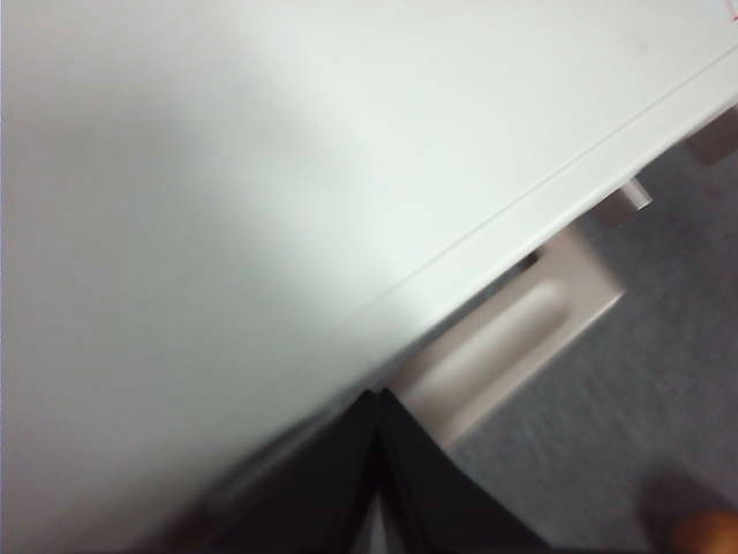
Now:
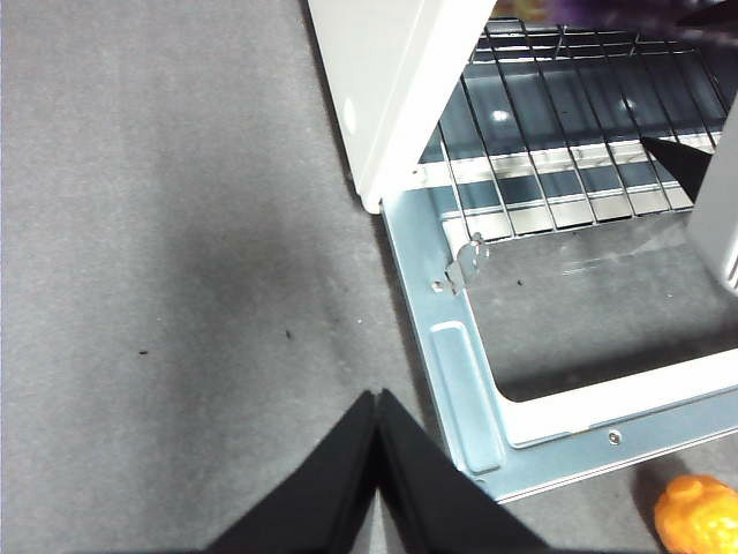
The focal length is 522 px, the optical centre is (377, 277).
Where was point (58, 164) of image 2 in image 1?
out of view
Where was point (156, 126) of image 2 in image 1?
out of view
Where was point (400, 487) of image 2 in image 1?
on the gripper
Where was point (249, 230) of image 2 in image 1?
out of view
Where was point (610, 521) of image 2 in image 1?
out of view
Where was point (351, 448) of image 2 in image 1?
on the gripper
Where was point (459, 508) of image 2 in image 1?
on the gripper
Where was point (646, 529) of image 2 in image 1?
out of view
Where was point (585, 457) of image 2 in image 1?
out of view
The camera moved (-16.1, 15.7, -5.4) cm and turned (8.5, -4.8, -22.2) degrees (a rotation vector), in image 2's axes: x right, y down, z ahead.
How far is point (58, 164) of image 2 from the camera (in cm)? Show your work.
In image 1: out of view, so can't triangulate
Depth ≈ 30.1 cm
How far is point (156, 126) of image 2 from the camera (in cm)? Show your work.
In image 1: out of view, so can't triangulate
Depth ≈ 32.2 cm
